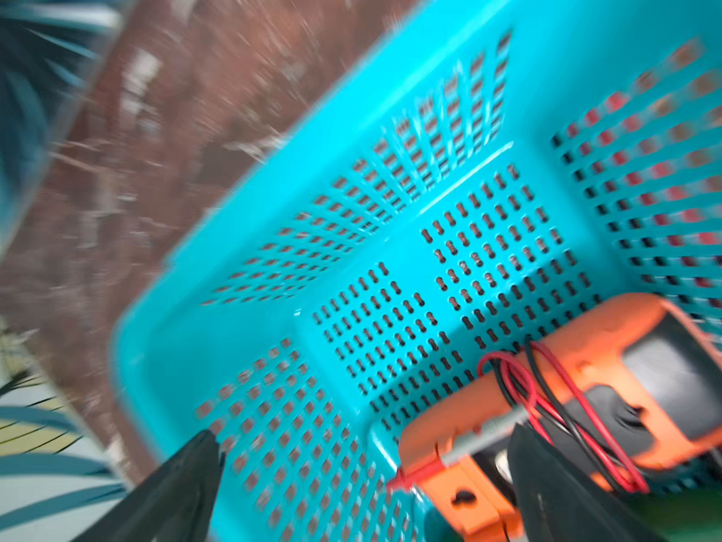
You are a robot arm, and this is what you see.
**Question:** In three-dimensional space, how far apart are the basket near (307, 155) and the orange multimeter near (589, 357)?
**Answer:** Around 15.8 cm.

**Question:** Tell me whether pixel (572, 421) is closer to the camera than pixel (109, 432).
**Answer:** Yes

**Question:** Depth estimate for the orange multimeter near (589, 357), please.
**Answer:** That's 14.8 cm.

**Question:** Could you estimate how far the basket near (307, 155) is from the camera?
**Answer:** Depth: 10.9 cm.

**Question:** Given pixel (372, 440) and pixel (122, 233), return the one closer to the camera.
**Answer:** Looks like pixel (372, 440).

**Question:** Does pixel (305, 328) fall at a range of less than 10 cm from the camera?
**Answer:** No

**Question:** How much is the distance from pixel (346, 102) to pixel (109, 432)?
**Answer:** Roughly 37.7 cm.

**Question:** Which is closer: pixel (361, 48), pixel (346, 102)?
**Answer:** Pixel (346, 102), by the look of it.

